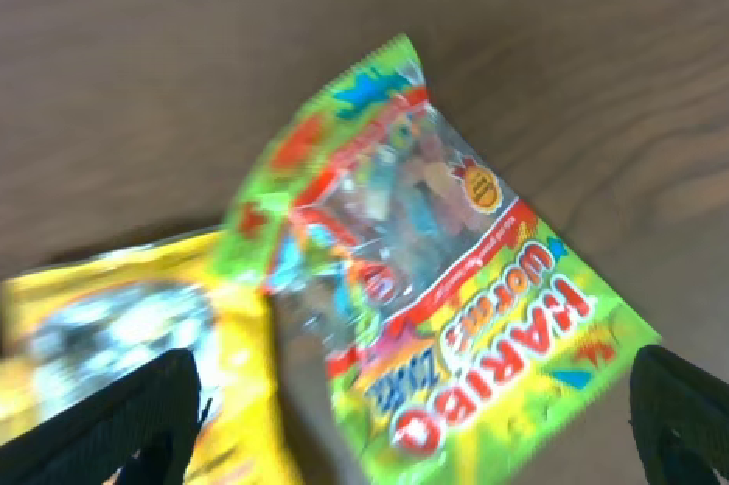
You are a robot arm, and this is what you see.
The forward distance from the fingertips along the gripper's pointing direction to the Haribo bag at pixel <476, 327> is 4.3in.
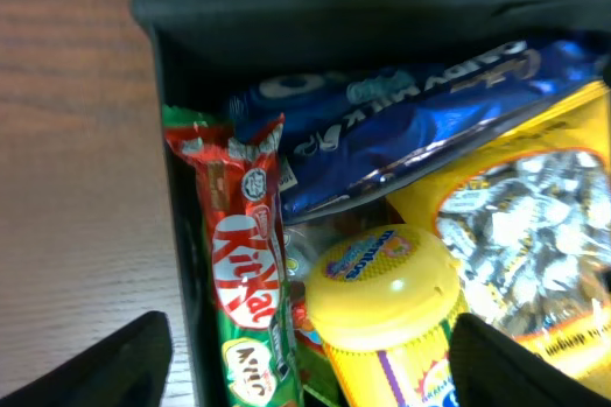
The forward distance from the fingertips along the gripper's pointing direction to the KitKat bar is 1.4in.
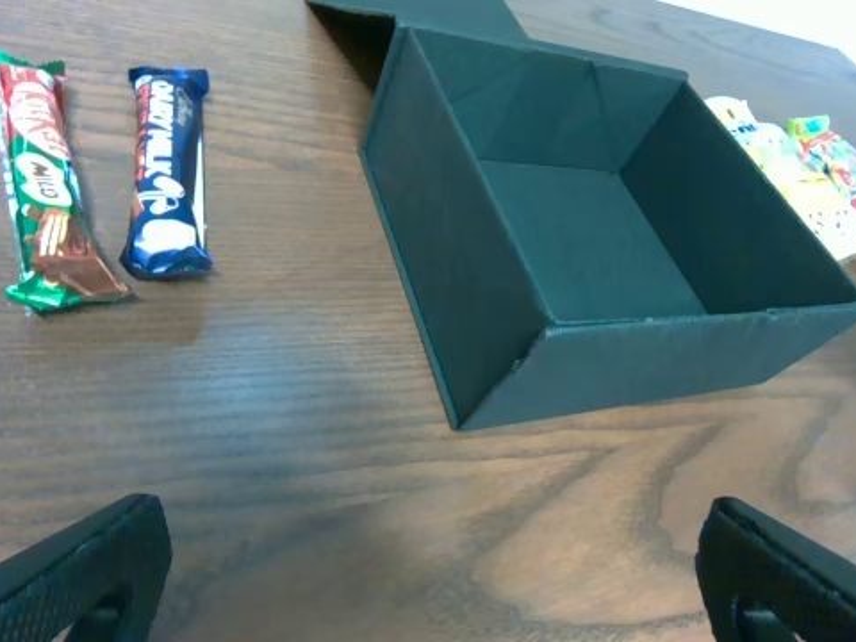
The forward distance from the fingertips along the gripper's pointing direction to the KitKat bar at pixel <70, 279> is 4.8in.
